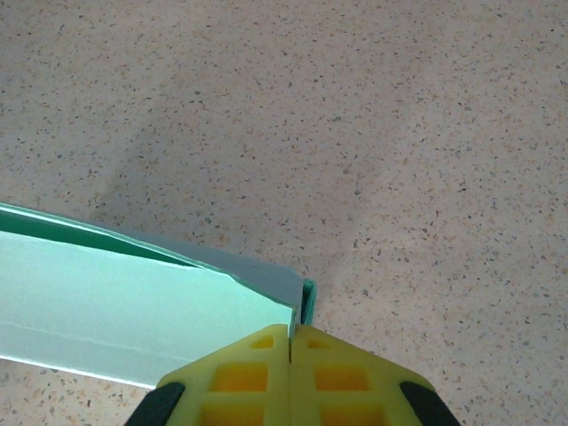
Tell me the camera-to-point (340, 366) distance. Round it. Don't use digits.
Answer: seven centimetres
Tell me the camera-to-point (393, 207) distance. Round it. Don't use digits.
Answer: twenty-four centimetres
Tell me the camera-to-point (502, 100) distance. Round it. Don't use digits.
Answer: twenty-seven centimetres
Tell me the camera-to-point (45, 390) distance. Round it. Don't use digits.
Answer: twenty centimetres
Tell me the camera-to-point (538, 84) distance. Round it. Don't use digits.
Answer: twenty-seven centimetres
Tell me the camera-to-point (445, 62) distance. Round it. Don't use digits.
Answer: twenty-eight centimetres
